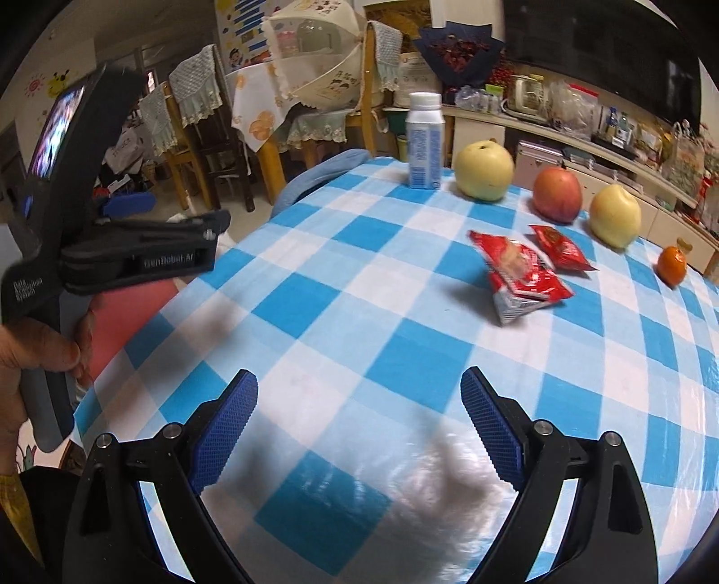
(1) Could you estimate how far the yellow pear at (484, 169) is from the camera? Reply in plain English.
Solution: Looks like 28.7 centimetres.
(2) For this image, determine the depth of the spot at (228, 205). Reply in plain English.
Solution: Maybe 148.3 centimetres.
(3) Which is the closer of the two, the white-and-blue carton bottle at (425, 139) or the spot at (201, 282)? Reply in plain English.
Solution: It's the spot at (201, 282).
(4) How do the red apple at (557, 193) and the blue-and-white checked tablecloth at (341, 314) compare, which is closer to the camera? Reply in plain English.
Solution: The blue-and-white checked tablecloth is closest.
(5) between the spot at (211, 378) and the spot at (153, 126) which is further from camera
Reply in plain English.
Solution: The spot at (153, 126) is further.
